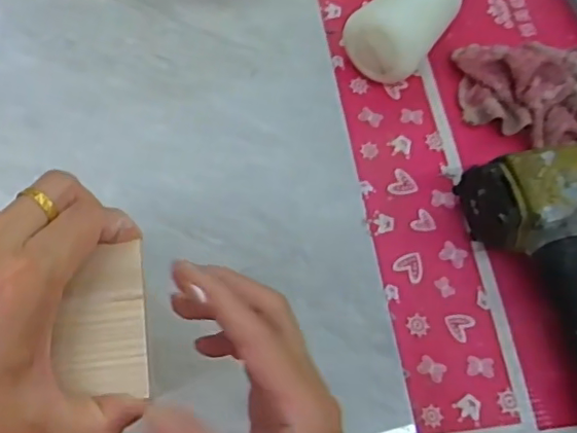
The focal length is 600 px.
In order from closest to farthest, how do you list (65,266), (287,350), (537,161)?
1. (65,266)
2. (287,350)
3. (537,161)

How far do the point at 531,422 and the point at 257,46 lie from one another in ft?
1.104

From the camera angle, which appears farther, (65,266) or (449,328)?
(449,328)

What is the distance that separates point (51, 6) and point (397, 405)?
1.305ft

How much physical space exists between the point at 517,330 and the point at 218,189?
23.3 centimetres

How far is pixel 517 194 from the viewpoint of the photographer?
425mm

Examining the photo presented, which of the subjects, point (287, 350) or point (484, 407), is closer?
point (287, 350)

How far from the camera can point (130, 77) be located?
45.4 centimetres

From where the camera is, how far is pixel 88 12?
18.38 inches

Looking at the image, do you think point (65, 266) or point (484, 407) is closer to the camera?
point (65, 266)

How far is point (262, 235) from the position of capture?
43.3 cm

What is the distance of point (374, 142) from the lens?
494 millimetres

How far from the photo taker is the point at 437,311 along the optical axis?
1.493 ft

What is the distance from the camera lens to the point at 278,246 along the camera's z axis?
43.2cm

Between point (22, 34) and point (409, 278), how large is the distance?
0.354 meters

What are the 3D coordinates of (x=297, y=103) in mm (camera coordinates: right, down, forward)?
(6, -88, 471)

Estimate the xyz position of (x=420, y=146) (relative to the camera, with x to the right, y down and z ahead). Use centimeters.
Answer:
(10.4, -5.7, 49.8)

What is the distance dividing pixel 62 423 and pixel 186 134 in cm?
25.1

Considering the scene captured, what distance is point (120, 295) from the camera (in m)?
0.282

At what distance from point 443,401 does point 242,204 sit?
19.4 cm

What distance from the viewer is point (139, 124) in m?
0.442

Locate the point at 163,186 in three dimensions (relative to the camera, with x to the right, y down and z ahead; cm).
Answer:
(-9.1, -2.2, 43.0)

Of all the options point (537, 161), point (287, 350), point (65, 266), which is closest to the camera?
point (65, 266)
